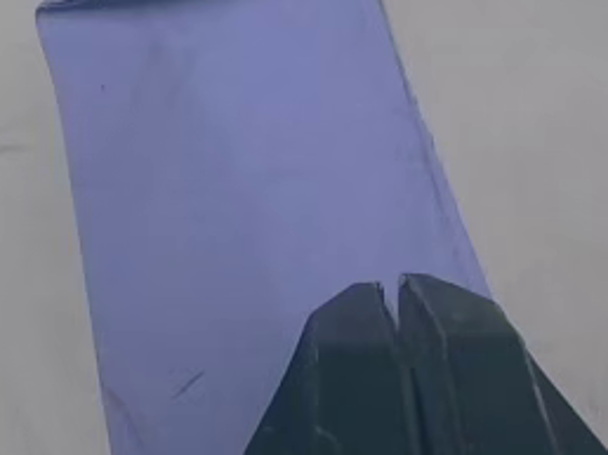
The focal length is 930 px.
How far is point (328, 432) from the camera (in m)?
0.069
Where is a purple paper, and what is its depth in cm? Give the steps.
Location: (258, 170)
Opposite edges: (67, 147), (408, 89)
Apparent size = √((408 − 67)² + (147 − 89)²) = 346 px
Real size ≈ 4.4 cm
Distance = focal length × real size ÷ apparent size = 930 × 4.4 ÷ 346 = 11.8 cm
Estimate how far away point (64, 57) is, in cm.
12.2
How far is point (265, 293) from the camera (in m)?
0.104
